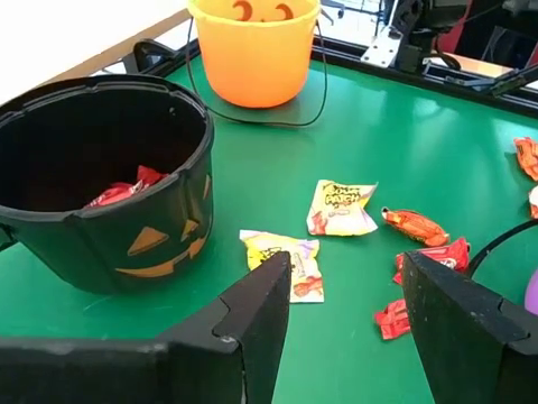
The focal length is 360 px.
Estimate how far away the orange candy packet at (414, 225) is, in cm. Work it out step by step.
Actual size: about 7.5 cm
Edges: (382, 209), (447, 242)
Apparent size = sqrt((447 - 382)^2 + (242 - 209)^2) = 73 px
Distance = focal length * actual size / apparent size = 360 * 7.5 / 73 = 37.0 cm
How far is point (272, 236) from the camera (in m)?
0.36
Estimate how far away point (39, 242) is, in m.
0.23
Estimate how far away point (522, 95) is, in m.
0.60
